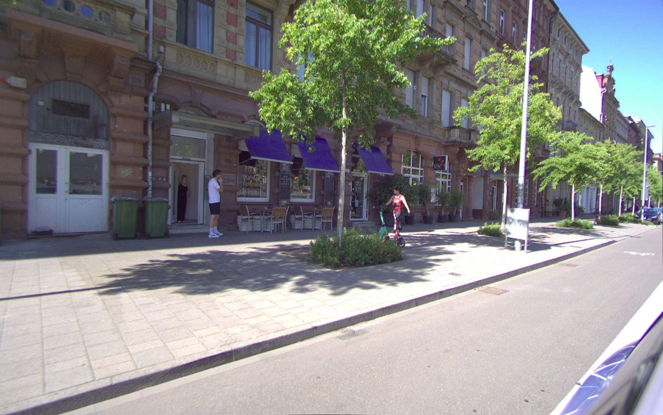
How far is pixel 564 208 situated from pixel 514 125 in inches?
1118

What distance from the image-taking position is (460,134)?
65.3 feet

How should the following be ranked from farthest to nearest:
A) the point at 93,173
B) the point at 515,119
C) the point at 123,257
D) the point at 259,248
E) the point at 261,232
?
1. the point at 515,119
2. the point at 261,232
3. the point at 93,173
4. the point at 259,248
5. the point at 123,257

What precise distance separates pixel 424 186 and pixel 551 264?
31.2 ft

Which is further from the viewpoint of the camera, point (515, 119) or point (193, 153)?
point (515, 119)

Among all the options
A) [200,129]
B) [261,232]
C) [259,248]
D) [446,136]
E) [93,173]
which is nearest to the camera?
[259,248]

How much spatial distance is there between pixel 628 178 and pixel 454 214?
26.3m

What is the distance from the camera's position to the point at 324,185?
14.1m

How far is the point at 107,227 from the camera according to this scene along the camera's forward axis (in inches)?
360

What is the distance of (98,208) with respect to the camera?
8.99 metres

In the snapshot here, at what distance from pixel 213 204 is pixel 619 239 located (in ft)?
56.1

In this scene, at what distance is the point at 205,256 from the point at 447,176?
18.1 meters

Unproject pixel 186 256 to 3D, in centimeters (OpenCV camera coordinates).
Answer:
(-290, 104, 707)

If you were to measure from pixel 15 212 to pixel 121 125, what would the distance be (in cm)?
301

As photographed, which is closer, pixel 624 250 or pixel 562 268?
pixel 562 268

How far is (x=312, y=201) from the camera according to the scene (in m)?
13.9

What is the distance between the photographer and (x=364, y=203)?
15897mm

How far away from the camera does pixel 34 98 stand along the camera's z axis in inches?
316

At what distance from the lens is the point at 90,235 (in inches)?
341

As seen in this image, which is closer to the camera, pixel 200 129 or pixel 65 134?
pixel 65 134

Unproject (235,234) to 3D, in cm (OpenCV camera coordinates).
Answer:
(-277, 90, 1037)

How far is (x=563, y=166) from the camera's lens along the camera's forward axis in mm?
22295

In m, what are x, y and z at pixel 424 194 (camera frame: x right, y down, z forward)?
(5.20, -0.44, 18.22)
